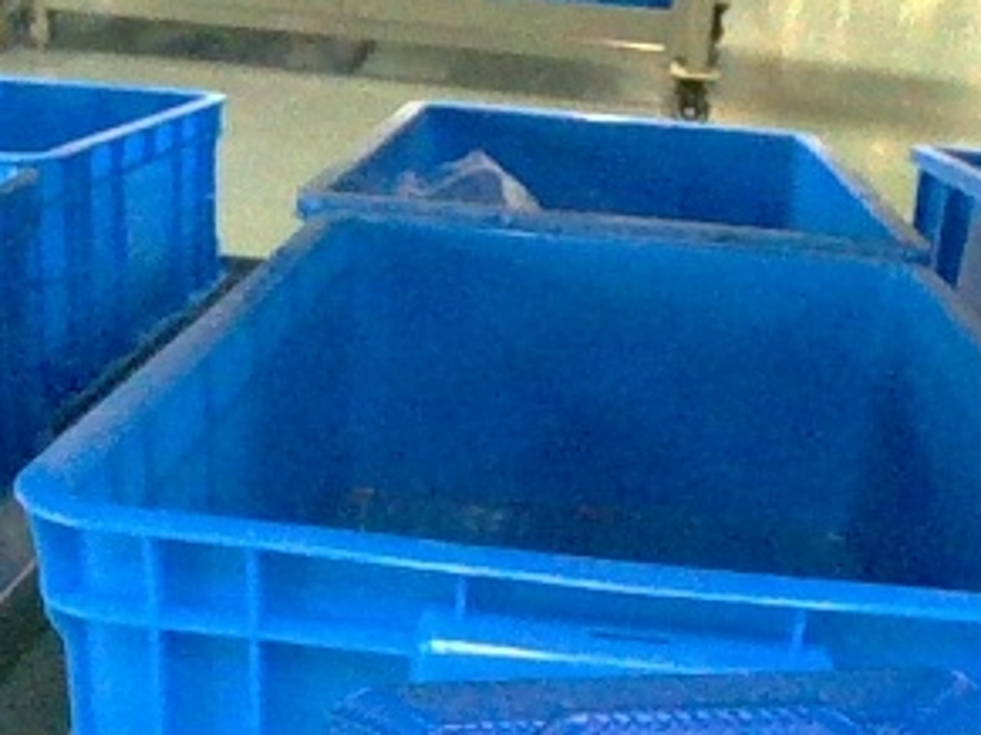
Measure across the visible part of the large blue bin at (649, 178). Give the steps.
Physical size: about 34.8 cm
Opposite edges: (354, 158), (876, 194)
Apparent size = sqrt((876 - 354)^2 + (194 - 158)^2) = 523 px
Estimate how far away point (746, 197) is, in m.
1.126
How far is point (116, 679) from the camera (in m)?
0.361
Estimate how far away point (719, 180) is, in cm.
112.3
